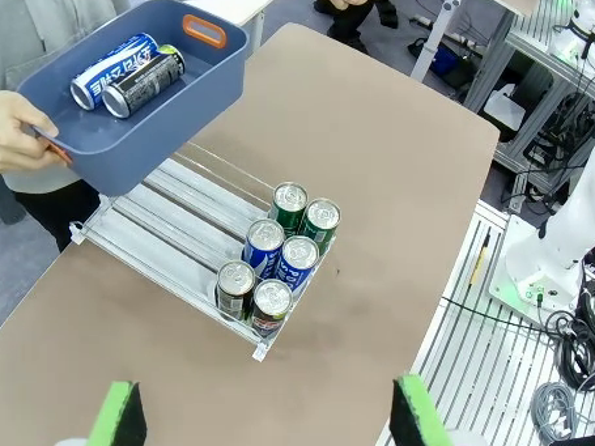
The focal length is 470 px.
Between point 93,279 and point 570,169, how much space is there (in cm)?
212.7

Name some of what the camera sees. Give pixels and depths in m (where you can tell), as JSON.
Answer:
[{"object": "blue can", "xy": [114, 69], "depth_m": 0.584}, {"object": "black can", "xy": [147, 77], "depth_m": 0.591}, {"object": "bin", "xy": [164, 105]}]

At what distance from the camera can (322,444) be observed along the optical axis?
649 millimetres

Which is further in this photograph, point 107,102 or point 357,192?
point 357,192

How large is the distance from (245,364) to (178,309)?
0.136 meters

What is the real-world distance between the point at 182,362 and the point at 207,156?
15.40 inches

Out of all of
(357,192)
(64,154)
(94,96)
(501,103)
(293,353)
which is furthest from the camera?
(501,103)

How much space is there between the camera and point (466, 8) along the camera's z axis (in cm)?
311.6

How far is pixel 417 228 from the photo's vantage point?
0.878m

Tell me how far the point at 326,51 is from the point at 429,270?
1.933 ft

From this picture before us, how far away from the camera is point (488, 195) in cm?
216.0

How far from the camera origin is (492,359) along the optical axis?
3.009ft

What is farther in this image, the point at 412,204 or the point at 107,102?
the point at 412,204

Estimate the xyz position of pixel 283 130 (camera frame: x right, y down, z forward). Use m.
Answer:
(-0.028, -0.187, 0.936)

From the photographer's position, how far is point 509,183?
2230 mm

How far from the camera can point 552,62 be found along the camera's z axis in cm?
164.2

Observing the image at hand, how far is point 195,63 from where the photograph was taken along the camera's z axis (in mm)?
685

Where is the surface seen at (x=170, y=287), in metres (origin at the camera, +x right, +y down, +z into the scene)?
(-0.201, 0.101, 0.724)
